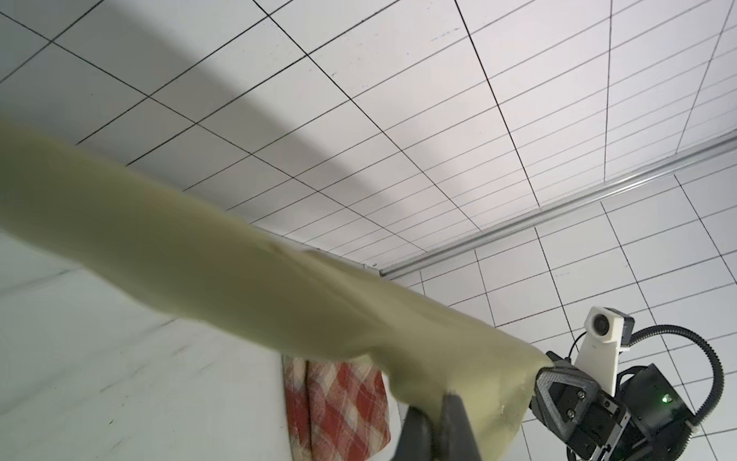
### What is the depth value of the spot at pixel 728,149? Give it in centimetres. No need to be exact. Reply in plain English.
Close to 65 cm.

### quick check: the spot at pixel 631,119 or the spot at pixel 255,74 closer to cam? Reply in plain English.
The spot at pixel 255,74, I think.

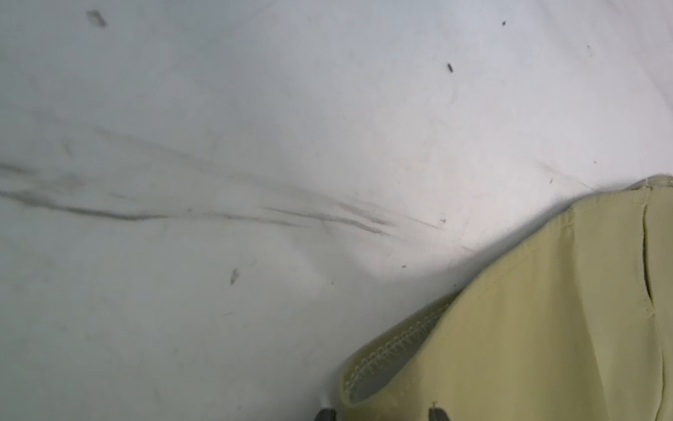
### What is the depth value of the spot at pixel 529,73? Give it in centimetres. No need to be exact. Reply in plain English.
Close to 15 cm.

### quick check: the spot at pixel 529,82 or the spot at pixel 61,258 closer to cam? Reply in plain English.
The spot at pixel 61,258, I think.

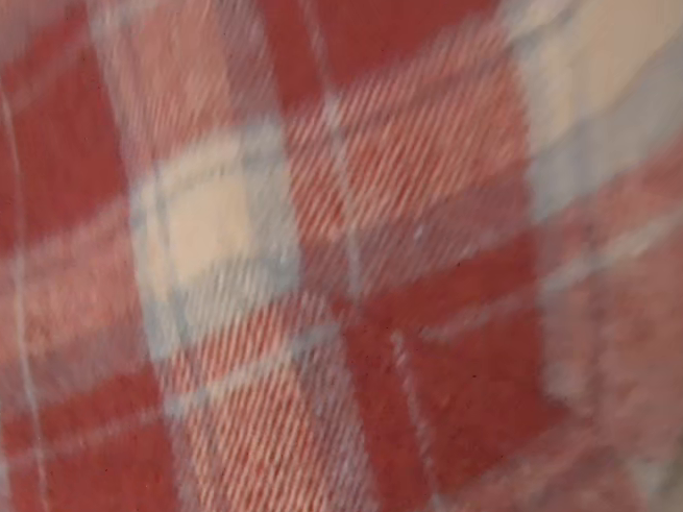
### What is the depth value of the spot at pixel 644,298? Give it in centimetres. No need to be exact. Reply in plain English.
Close to 12 cm.

